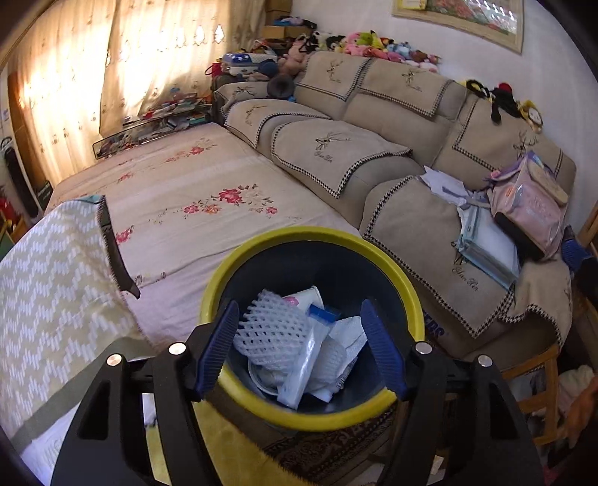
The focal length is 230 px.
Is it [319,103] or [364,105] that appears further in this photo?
[319,103]

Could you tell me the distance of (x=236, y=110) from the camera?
1504mm

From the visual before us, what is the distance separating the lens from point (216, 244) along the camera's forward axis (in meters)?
0.882

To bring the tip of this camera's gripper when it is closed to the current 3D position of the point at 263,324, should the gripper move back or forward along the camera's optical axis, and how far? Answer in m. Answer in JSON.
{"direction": "forward", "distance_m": 0.135}

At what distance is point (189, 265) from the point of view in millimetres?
796

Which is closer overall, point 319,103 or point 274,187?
point 274,187

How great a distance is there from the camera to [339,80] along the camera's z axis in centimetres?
134.7

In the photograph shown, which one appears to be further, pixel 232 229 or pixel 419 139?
pixel 419 139

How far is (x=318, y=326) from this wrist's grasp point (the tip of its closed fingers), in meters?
0.147

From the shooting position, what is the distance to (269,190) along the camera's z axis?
3.830 feet

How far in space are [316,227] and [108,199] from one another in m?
1.451

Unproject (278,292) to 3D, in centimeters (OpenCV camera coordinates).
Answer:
(-2.6, 6.5, 32.0)

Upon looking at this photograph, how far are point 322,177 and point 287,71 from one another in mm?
1468

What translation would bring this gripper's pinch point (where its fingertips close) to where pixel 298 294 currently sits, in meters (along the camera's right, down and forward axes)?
(0.003, 0.032, 0.188)

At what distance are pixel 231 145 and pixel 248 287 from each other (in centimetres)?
157.5

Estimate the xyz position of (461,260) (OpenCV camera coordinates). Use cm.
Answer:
(52.3, 4.4, 59.5)

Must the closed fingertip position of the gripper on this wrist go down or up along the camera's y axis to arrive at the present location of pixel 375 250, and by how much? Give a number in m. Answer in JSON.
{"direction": "up", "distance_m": 0.030}

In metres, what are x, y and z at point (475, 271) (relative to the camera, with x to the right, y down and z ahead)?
(0.564, 0.078, 0.562)

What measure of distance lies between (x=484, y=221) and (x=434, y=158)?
0.604 metres

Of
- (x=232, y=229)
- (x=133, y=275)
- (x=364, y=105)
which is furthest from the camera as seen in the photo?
(x=364, y=105)

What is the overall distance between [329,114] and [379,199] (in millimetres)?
1065

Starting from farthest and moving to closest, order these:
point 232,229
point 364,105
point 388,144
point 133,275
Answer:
point 364,105
point 388,144
point 232,229
point 133,275

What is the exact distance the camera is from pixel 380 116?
118.7 centimetres

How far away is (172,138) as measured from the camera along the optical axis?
166.4 cm

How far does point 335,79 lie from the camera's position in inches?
53.67

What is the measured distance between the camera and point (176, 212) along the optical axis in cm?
100.3

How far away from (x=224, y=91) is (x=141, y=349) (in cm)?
208.1
